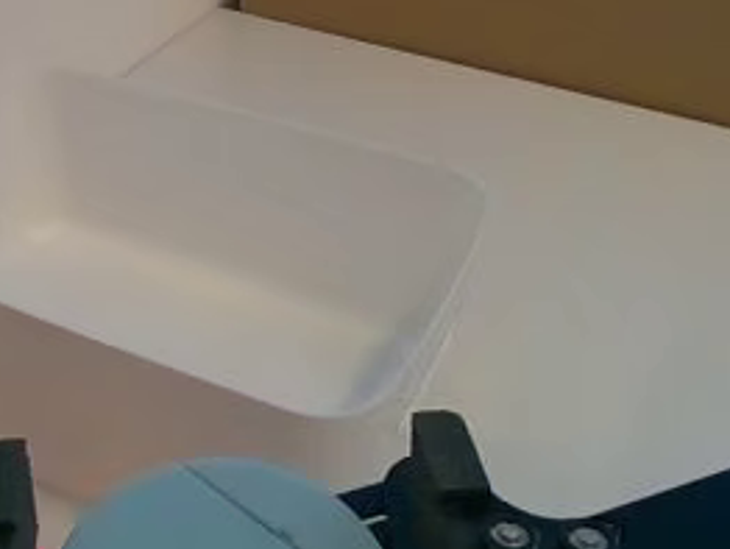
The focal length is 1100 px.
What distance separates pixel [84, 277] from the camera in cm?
64.3 centimeters
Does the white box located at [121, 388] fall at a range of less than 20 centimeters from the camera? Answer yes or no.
no
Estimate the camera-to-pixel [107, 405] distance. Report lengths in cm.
46.0 centimeters
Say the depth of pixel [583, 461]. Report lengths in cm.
57.8 centimeters
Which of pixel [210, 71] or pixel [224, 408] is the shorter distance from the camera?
pixel [224, 408]
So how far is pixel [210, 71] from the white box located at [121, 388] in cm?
46.1 centimeters
